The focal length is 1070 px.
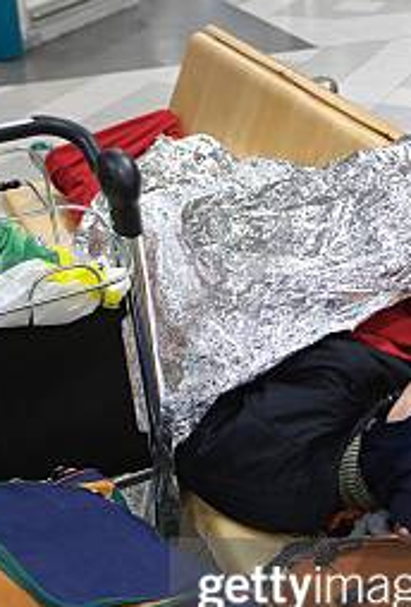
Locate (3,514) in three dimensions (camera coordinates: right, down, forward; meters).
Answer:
(-0.30, 0.32, 1.62)

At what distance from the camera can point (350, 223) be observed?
2.18m

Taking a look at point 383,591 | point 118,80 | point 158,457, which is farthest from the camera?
point 118,80

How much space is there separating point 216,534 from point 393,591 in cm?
50

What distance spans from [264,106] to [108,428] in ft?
4.71

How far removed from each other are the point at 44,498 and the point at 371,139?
4.41 ft

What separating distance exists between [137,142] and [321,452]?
5.68 ft

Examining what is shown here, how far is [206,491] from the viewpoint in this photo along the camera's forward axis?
6.31 feet

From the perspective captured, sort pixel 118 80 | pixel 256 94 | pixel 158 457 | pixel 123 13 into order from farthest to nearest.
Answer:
pixel 123 13
pixel 118 80
pixel 256 94
pixel 158 457

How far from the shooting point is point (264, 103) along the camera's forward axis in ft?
10.3

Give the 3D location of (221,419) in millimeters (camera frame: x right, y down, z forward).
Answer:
(29, 211, 1936)

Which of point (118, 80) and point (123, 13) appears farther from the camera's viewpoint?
point (123, 13)

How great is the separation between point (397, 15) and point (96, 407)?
6.02 m

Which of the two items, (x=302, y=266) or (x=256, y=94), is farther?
(x=256, y=94)

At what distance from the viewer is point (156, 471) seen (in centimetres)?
197

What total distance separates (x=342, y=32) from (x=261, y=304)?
5290 mm

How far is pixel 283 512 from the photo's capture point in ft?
5.94

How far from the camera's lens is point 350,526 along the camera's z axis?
6.00 ft

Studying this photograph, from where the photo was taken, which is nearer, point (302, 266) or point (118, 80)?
point (302, 266)

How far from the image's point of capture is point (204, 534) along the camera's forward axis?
76.1 inches

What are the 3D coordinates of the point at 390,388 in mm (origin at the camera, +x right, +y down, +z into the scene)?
(339, 155, 1937)

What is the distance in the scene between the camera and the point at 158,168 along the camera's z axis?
286 cm

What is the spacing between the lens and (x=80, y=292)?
72.2 inches
